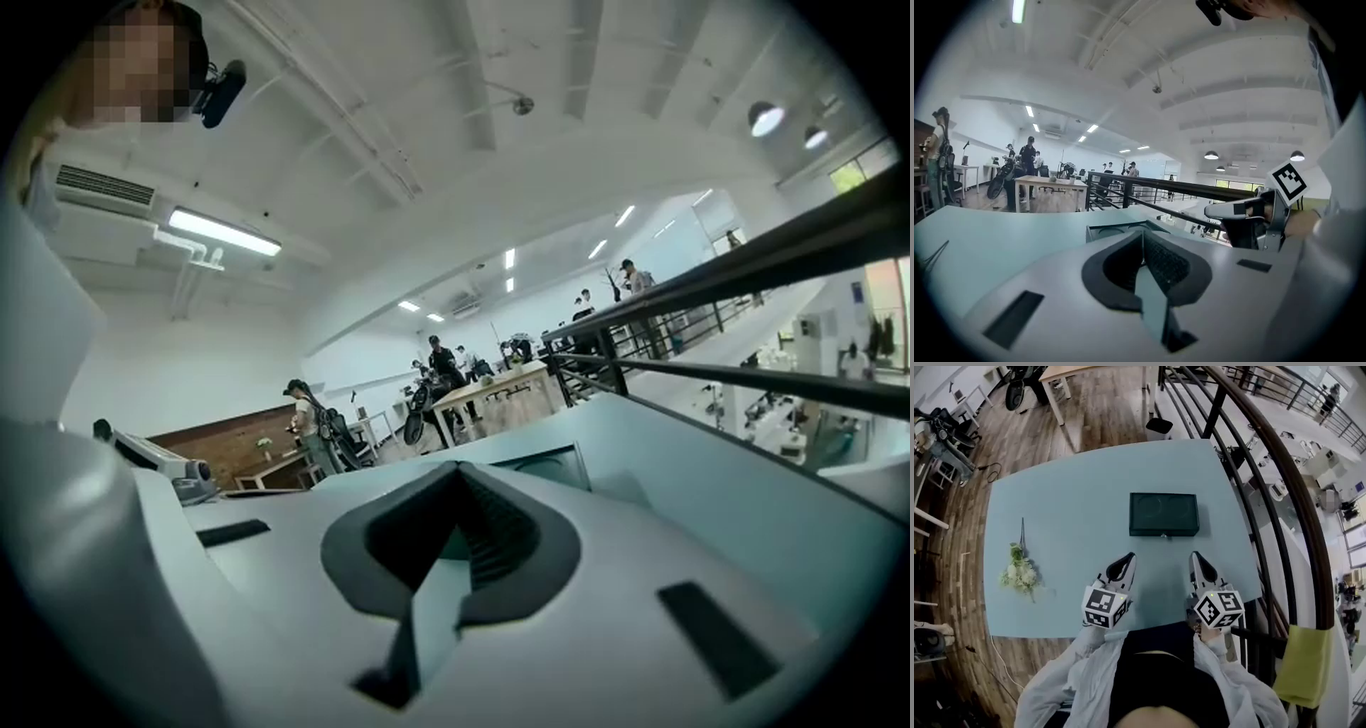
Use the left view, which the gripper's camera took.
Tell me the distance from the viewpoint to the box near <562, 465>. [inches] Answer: About 10.4 inches
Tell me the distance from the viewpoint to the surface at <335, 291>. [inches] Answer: About 118.1 inches
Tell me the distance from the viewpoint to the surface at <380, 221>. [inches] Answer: About 105.4 inches
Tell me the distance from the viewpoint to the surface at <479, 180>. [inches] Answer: About 89.7 inches
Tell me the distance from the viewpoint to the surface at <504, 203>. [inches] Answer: About 87.8 inches
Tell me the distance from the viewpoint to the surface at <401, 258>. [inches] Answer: About 103.5 inches
